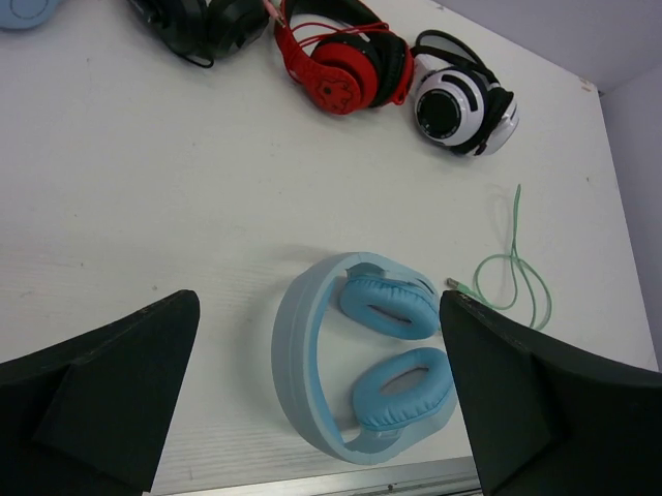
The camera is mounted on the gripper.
whats closer to the camera pixel <67, 168> or pixel <309, 223>
Answer in a sentence.
=> The closer one is pixel <67, 168>.
Under 0.2 m from the camera, pixel <150, 130>?
=> no
need distance pixel <565, 115> to pixel <106, 47>
Roughly is fine. Answer in a sentence.
=> I get 0.77 m.
Is the camera more than 0.8 m away from pixel <106, 47>?
=> no
How far from the camera would you say pixel <565, 115> is? Roughly is fine. Tell me briefly.
=> About 0.77 m.
Give an estimate of the distance between pixel <309, 223> and pixel <67, 168>. Roughly is fine. Answer in a sentence.
=> That's roughly 0.24 m.
